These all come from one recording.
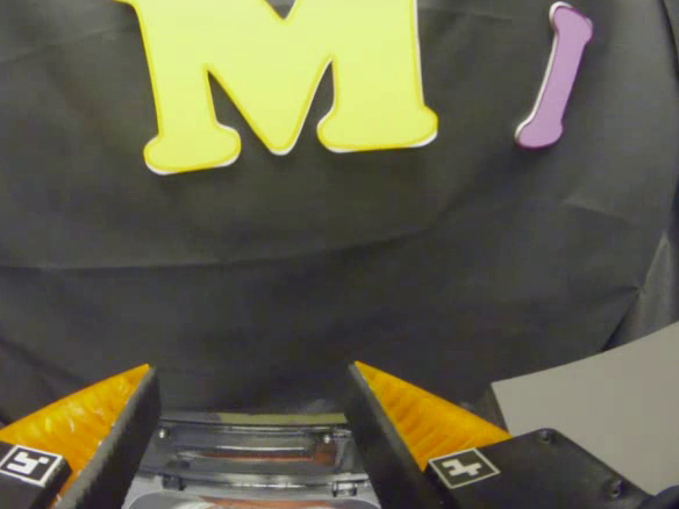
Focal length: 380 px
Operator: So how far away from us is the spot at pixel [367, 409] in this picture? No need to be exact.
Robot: I'd say 125 mm.
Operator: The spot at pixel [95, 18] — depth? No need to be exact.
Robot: The depth is 272 mm.
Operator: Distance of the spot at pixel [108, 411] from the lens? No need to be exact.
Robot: The spot at pixel [108, 411] sits about 96 mm away.
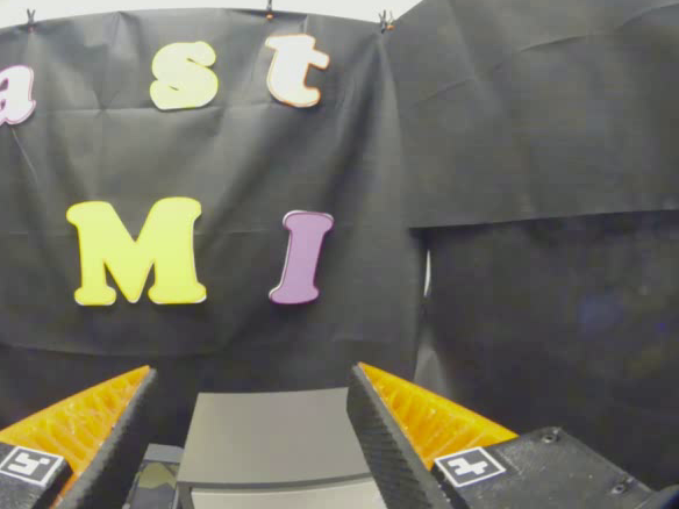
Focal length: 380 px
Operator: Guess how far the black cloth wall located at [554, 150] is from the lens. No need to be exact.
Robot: 533 mm from the camera.
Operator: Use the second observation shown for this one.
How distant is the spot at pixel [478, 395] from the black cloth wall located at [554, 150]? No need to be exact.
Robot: I get 561 mm.
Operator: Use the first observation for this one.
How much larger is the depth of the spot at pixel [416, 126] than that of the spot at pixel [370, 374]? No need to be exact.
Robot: The spot at pixel [416, 126] is farther by 299 mm.
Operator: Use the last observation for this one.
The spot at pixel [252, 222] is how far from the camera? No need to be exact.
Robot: Somewhere near 668 mm.
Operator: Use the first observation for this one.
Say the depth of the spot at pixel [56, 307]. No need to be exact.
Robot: The camera is 510 mm from the spot at pixel [56, 307].
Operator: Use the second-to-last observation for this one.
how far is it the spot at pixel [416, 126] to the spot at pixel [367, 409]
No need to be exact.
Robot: It's about 417 mm.
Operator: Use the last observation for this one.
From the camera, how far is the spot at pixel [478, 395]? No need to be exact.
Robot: That's 709 mm.
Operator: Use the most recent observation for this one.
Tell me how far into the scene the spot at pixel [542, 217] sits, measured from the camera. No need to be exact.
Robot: The spot at pixel [542, 217] sits about 577 mm away.
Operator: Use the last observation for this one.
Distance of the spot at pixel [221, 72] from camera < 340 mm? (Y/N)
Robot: N
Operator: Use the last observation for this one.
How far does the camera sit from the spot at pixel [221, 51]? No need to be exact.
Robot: That's 607 mm.
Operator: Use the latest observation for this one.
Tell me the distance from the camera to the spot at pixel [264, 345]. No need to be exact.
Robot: Approximately 703 mm.
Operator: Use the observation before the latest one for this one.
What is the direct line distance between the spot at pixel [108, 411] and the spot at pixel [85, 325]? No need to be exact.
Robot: Somewhere around 589 mm.
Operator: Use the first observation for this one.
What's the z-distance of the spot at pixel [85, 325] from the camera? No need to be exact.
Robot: Depth: 545 mm.
